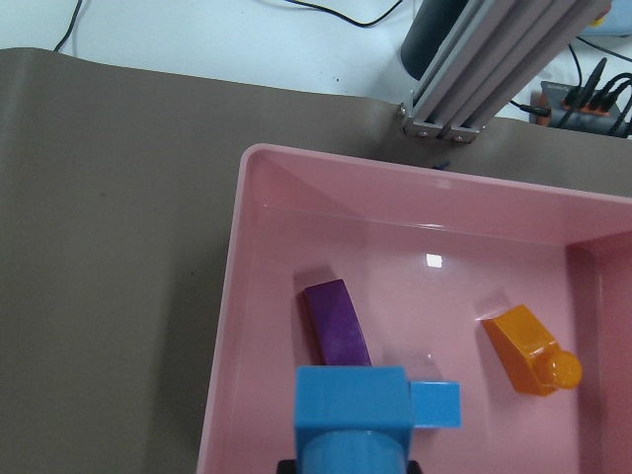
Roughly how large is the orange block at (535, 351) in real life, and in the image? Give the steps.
True span ≈ 6.7 cm
Edges: (514, 308), (554, 390)
Span in the image = √((554 − 514)² + (390 − 308)²) = 91 px
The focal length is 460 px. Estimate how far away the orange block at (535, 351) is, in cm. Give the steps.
Distance from the camera = focal length × true span ÷ span in the image = 460 × 6.7 ÷ 91 = 33.9 cm
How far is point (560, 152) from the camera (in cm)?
43.6
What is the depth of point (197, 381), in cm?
35.3
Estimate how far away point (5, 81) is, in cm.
38.6
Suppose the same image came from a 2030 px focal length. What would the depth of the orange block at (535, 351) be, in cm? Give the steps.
Distance from the camera = focal length × true span ÷ span in the image = 2030 × 6.7 ÷ 91 = 149.5 cm
